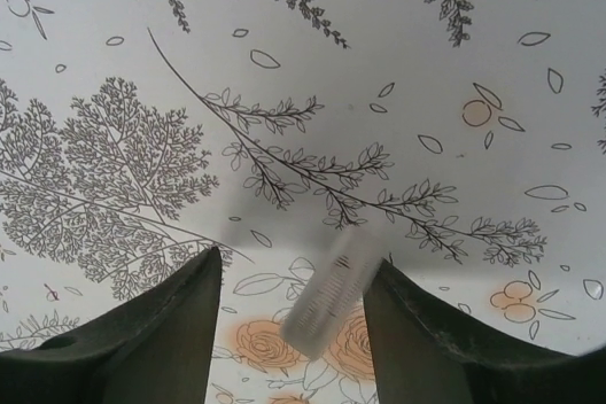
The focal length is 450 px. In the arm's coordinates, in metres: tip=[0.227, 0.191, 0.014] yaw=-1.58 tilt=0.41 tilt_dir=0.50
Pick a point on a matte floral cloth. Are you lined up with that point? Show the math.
Matte floral cloth: at (160, 95)
Going straight down, the gripper lands at: (293, 252)
Error right in the picture ≈ -0.040 m
Error up in the picture ≈ 0.052 m
Picture right, in the arm's axes = (cos(yaw), sin(yaw)) = (cos(-1.58), sin(-1.58)) = (-0.009, -1.000)
Picture up, in the arm's axes = (-sin(yaw), cos(yaw)) = (1.000, -0.009)
Move = error right × picture right + error up × picture up = -0.040 × (-0.009, -1.000) + 0.052 × (1.000, -0.009) = (0.052, 0.040) m
Target = tip + move = (0.227, 0.191) + (0.052, 0.040) = (0.279, 0.231) m
Length of the move = √(0.052² + 0.040²) = 0.066 m
Lined up (within 0.02 m)? 0.066 ≥ 0.02, so no
